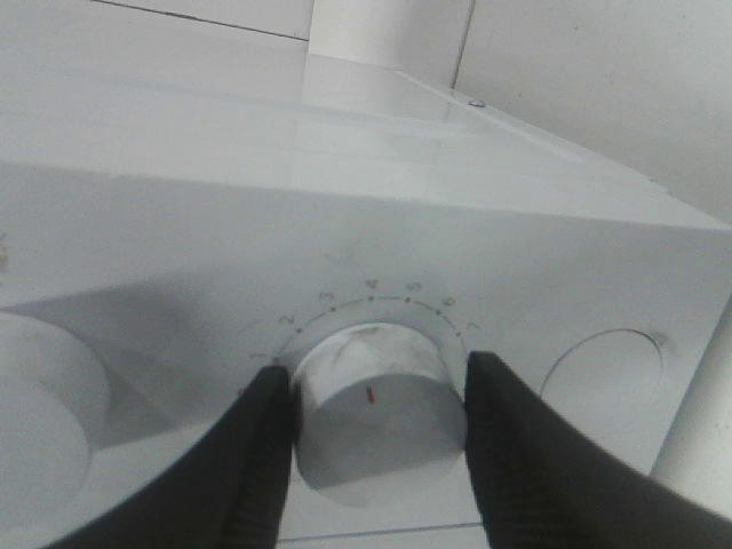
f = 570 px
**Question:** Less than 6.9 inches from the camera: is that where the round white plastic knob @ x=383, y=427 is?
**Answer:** yes

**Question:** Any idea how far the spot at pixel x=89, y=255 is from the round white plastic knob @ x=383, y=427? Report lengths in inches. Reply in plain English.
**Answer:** 2.5 inches or so.

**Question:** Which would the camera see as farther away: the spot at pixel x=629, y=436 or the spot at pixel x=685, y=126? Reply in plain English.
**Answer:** The spot at pixel x=685, y=126 is farther.

